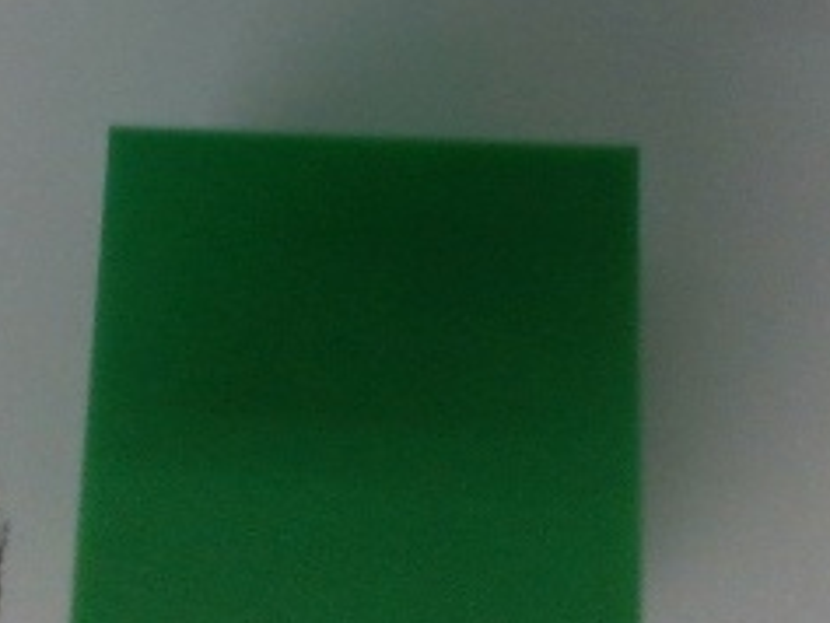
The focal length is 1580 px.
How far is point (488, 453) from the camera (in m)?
0.141
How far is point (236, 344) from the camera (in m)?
0.143
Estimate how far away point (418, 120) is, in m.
0.193
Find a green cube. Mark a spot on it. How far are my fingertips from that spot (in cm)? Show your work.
Where the fingertips would meet: at (456, 519), depth ≈ 11.9 cm
Green cube: at (365, 407), depth ≈ 14.2 cm
Forward = object depth - fingertip depth = 14.2 - 11.9 = 2.3 cm
Right of the fingertips ≈ -0.7 cm
Down from the fingertips ≈ -0.4 cm
Straight-line distance = sqrt(forward^2 + right^2 + down^2) = sqrt(2.3^2 + (-0.7)^2 + (-0.4)^2) = 2.4 cm
